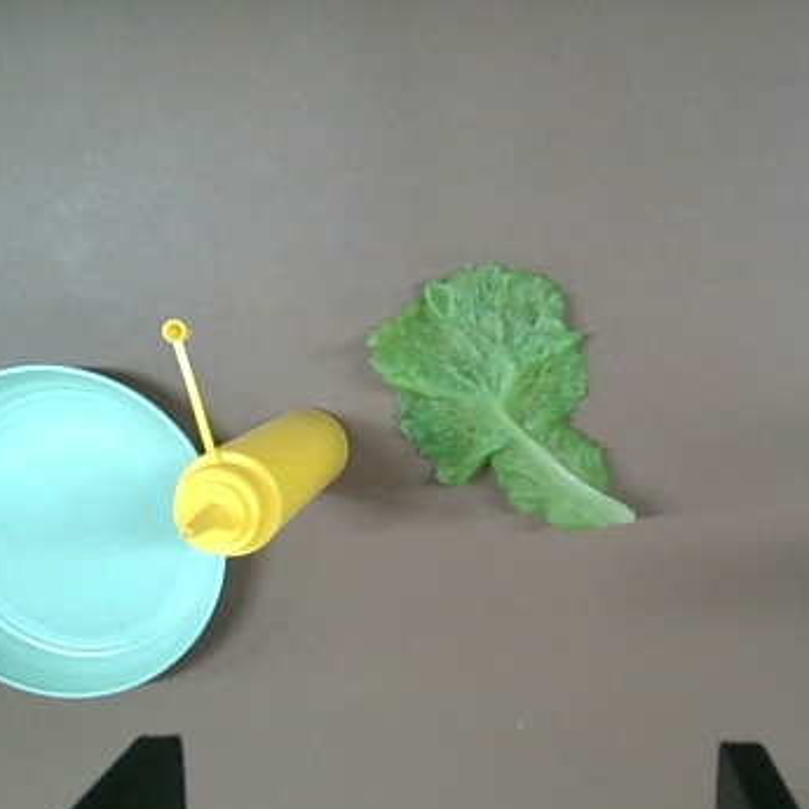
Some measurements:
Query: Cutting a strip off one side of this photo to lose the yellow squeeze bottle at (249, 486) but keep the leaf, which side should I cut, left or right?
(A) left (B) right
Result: (A)
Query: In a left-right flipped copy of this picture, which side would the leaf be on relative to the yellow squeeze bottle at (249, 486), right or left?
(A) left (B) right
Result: (A)
